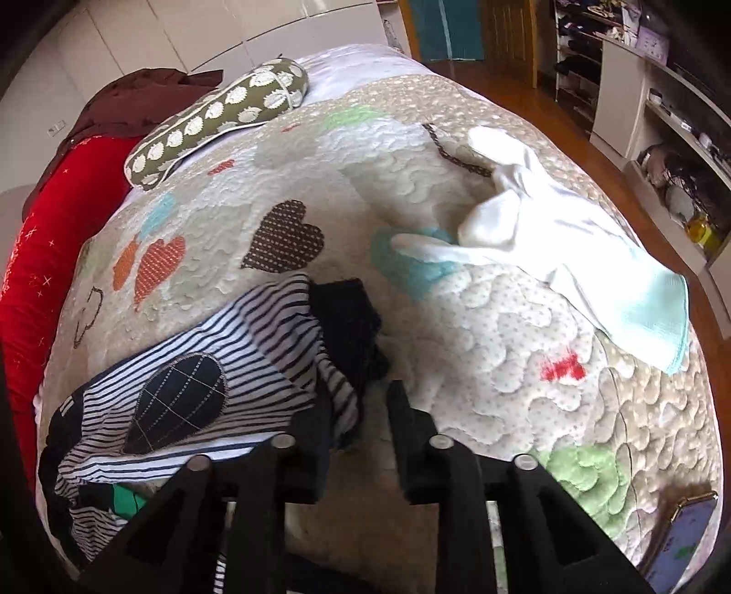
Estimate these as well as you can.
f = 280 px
depth of the surface at <511, 277>: 134 mm
the surface at <442, 403> depth: 121 mm
the surface at <400, 245>–the surface at <411, 192> distance: 76 mm
nearer to lens (the surface at <163, 251> / the surface at <421, 83>): the surface at <163, 251>
measured depth of the surface at <400, 245>: 138 mm
more distant of the surface at <591, 309> / the surface at <411, 192>: the surface at <411, 192>
